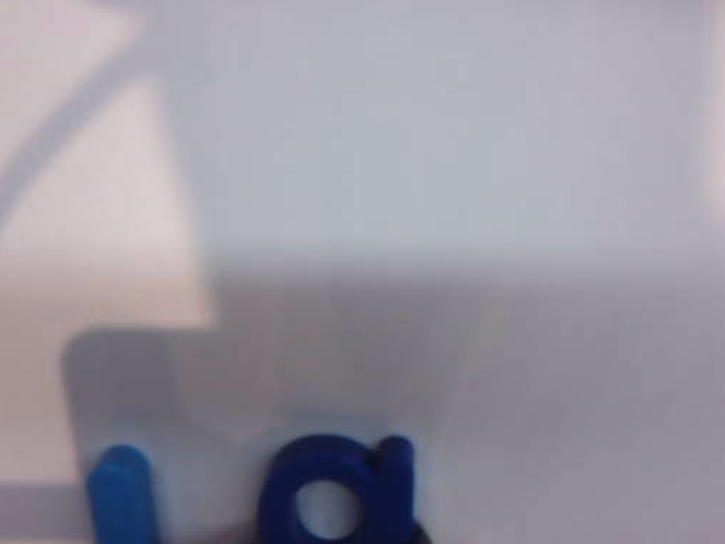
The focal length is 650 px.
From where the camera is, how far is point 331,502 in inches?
3.78

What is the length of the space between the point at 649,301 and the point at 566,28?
3.7 centimetres

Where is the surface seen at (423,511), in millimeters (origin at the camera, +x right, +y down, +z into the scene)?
(9, 36, 98)

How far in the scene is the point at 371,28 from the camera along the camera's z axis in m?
0.077

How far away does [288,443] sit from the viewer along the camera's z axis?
95 mm

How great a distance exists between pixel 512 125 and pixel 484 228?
1.3 centimetres

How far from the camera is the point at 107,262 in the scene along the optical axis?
88 millimetres

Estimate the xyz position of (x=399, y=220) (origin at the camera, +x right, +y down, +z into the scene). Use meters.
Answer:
(0.005, -0.007, 0.084)

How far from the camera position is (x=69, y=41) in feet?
0.260

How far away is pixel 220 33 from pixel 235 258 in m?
0.027

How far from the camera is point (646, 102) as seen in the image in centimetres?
7.8

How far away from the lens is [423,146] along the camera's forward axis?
0.265 feet

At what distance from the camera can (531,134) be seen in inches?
3.13
